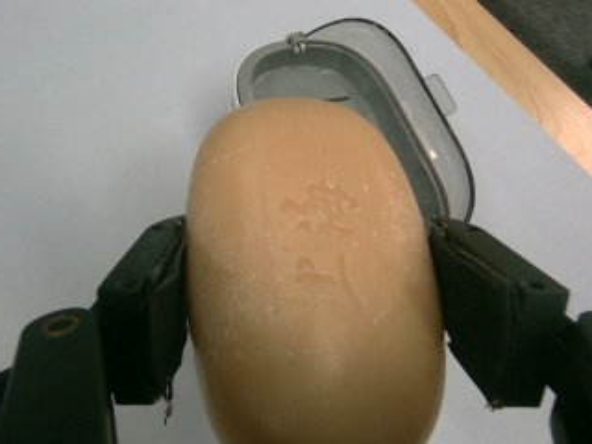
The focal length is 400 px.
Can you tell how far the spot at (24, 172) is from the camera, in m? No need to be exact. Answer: 0.21 m
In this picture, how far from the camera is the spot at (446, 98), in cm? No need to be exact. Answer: 17 cm
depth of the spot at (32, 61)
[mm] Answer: 228 mm
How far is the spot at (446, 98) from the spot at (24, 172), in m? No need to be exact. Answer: 0.21 m
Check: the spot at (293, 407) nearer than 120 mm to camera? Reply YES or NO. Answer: YES
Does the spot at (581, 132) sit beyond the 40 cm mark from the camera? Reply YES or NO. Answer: NO
